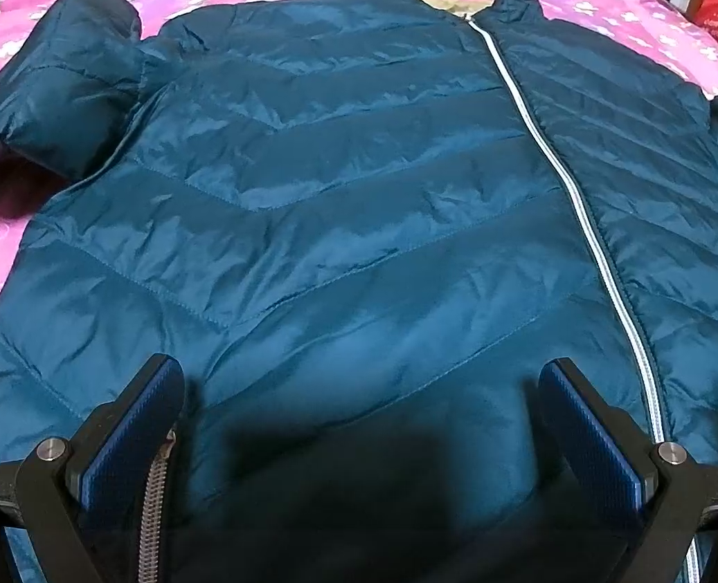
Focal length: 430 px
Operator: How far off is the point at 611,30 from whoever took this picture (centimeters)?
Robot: 48.9 cm.
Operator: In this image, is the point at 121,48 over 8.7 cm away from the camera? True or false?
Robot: True
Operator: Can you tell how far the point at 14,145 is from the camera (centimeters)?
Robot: Maybe 14.0 cm.
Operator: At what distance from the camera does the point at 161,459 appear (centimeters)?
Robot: 10.7 cm, roughly.
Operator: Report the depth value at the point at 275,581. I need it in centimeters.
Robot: I'd say 9.6 cm.
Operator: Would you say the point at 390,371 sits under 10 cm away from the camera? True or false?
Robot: False
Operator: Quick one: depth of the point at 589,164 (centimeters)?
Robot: I'd say 22.1 cm.
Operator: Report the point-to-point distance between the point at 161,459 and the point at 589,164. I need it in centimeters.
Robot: I get 25.7 cm.
